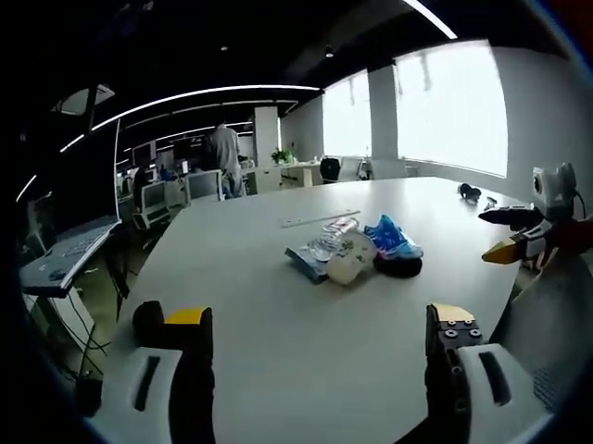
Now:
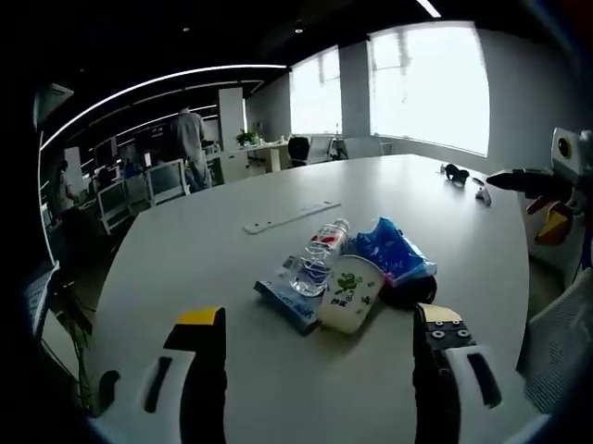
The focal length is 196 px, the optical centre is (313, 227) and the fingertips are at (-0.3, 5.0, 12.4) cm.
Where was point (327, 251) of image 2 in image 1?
[339, 232]
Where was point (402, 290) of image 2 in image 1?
[392, 263]
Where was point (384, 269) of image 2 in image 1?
[380, 248]
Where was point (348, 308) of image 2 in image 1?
[346, 259]
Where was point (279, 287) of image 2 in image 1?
[302, 255]
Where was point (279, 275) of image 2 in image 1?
[303, 249]
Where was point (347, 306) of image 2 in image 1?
[345, 258]
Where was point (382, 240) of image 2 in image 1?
[382, 230]
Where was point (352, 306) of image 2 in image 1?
[349, 259]
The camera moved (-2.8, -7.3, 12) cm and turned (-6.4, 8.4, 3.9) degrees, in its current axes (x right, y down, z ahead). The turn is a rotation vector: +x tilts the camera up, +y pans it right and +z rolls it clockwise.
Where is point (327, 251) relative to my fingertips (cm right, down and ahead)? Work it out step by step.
Same point in image 1: (339, 232)
Lens distortion: small
With the camera's turn undone = (339, 232) rotated by (6.4, -8.4, -3.9) degrees = (310, 209)
Disparity in y = 209 - 251 = -42 px
Pixels from centre = 209 - 227 = -18 px
Depth = (focal length * move down - pixels from centre * move ahead) / disparity = (196 * (-7.3) - (-18) * 12) / (-42) = (-1430.8 - (-216)) / (-42) = -1214.8 / (-42) = 28.9 cm
Right of the camera = (x - centre x) * depth / focal length = (327 - 313) * 28.9 / 196 = 2.1 cm
Down from the camera = (y - centre y) * depth / focal length = (251 - 227) * 28.9 / 196 = 3.5 cm
Offset = (right, down, depth) - fingertips = (2.1, 3.5, 28.9) - (-0.3, 5.0, 12.4) = (2.4, -1.5, 16.5) cm
Between the fingers? no
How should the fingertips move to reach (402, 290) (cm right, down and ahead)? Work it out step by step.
Same point in image 1: (392, 263)
Lens distortion: too large to triangulate
Depth by eye: about 25.3 cm
Right of the camera: about 12.9 cm
Down from the camera: about 9.2 cm
Offset = (right, down, depth) - fingertips = (12.9, 9.2, 25.3) - (-0.3, 5.0, 12.4) = (13.2, 4.2, 12.9) cm
Between the fingers? no
